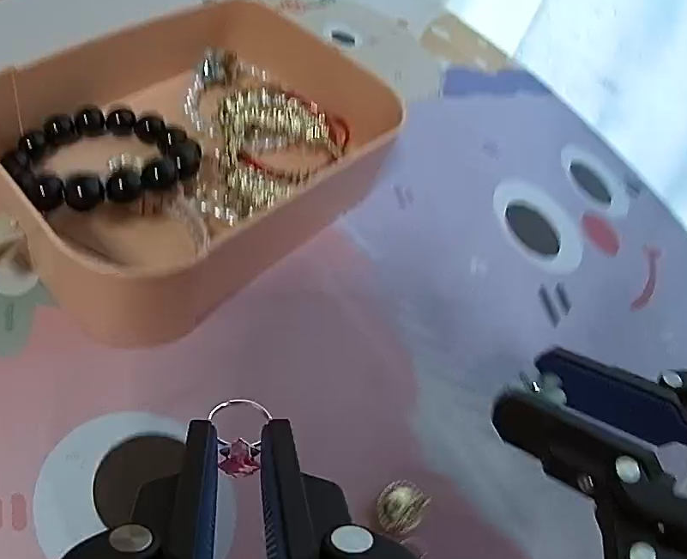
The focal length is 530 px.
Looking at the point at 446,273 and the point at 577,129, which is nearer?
the point at 446,273

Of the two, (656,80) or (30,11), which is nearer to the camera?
(30,11)

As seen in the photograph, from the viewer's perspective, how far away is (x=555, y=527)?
202 millimetres

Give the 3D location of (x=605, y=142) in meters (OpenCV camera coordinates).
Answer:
(0.236, -0.119, 0.415)

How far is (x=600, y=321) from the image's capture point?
0.926 feet

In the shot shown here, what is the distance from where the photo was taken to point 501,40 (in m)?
0.45

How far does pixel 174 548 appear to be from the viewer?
0.07 metres

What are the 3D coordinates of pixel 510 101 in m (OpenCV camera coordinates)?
(0.136, -0.138, 0.386)

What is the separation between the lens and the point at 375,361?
0.22m

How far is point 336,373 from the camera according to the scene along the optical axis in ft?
0.68

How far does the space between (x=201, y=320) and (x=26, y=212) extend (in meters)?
0.08

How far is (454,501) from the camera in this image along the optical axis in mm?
195

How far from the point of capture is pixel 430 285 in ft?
0.82

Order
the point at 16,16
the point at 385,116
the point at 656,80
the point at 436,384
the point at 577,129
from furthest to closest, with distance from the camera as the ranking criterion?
the point at 577,129, the point at 656,80, the point at 16,16, the point at 385,116, the point at 436,384

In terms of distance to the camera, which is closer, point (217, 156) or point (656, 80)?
point (217, 156)

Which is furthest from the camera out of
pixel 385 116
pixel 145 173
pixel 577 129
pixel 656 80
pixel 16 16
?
pixel 577 129

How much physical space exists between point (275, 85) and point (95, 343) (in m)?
0.18

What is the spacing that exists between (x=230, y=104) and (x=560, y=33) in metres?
0.31

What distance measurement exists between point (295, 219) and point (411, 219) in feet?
0.28

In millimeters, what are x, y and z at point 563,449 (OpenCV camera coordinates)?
(63, 45, 133)

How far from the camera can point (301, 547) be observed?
0.07 metres

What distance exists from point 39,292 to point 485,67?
1.234ft

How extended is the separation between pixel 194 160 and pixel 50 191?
0.204ft
